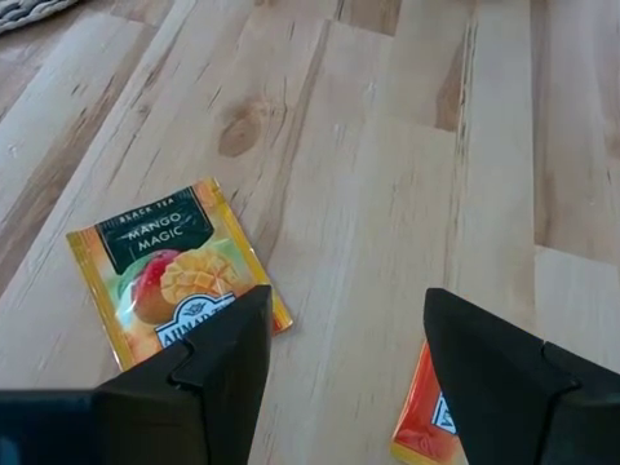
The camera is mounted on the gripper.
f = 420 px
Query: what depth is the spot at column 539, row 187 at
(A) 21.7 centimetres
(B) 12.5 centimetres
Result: A
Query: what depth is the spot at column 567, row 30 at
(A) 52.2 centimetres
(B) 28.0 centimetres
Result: B
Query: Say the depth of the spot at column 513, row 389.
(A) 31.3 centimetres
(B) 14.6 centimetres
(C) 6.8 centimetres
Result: C
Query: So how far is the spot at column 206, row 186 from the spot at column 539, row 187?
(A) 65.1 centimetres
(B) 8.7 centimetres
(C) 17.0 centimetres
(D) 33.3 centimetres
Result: C
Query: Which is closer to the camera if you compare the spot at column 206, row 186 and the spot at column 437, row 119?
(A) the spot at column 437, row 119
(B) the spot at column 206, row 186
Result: B
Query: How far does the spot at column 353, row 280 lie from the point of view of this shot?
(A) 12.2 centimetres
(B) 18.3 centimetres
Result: B
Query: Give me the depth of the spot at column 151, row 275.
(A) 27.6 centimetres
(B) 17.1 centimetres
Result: B
